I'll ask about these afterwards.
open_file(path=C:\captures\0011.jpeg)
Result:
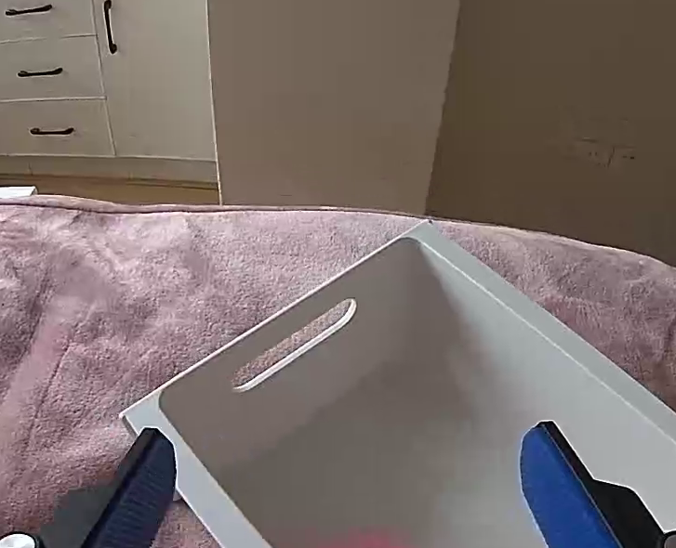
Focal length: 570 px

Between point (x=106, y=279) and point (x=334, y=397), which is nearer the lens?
point (x=334, y=397)
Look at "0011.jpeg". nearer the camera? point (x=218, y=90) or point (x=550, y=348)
point (x=550, y=348)
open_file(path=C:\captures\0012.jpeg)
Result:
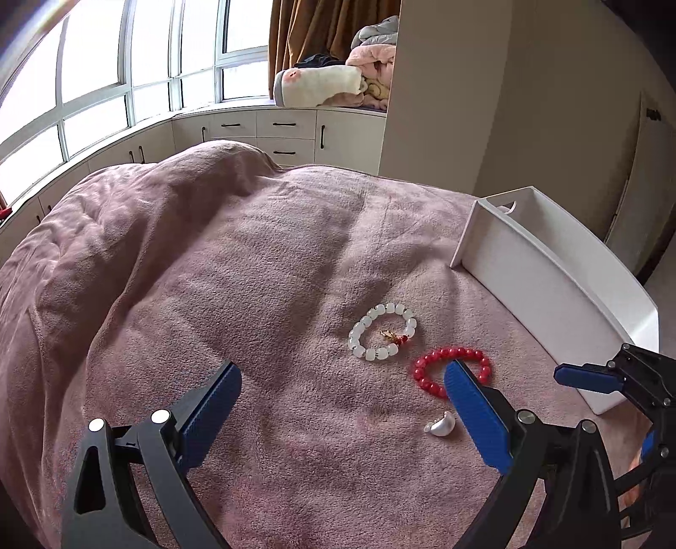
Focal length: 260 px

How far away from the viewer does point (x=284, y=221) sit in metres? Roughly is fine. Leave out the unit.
0.31
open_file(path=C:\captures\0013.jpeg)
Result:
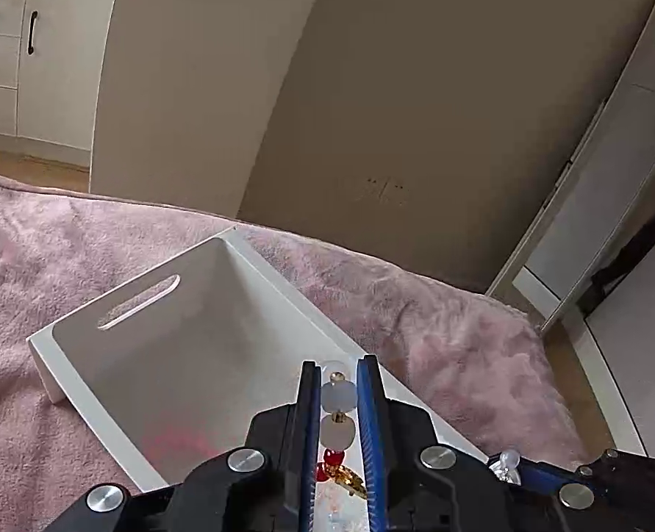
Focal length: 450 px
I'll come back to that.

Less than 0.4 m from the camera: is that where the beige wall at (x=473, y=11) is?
no
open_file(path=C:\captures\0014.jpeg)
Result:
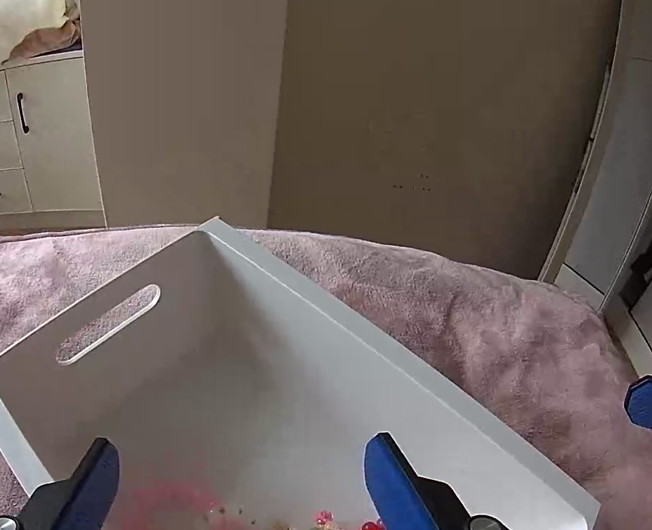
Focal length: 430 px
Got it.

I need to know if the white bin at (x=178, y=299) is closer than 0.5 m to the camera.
yes
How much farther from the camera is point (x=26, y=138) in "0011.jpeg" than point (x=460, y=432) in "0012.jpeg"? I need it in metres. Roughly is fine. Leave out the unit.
1.18
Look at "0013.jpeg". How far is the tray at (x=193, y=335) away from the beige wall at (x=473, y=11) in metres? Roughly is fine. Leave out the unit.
0.89
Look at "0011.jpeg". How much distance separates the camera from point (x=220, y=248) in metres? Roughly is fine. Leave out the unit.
0.43
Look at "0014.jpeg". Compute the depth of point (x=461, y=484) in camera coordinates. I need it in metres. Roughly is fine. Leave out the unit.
0.21
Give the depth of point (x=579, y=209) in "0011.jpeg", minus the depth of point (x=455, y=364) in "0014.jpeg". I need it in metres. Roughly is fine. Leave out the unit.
0.75
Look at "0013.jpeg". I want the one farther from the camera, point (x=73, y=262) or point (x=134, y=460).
point (x=73, y=262)
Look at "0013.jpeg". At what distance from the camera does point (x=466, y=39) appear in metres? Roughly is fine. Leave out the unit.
0.89
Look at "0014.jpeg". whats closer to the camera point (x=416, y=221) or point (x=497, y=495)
point (x=497, y=495)
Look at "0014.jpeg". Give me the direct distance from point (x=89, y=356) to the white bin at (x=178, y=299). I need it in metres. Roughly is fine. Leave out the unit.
0.07
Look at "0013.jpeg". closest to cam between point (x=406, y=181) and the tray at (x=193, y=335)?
tray at (x=193, y=335)
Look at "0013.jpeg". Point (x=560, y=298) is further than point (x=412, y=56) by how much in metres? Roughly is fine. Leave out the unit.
0.59
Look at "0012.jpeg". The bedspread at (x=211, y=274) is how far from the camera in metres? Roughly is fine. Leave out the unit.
0.24
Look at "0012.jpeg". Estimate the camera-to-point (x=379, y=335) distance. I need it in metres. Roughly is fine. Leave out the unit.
0.24
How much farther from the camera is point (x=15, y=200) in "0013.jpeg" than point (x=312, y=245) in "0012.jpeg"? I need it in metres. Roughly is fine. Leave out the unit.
0.12
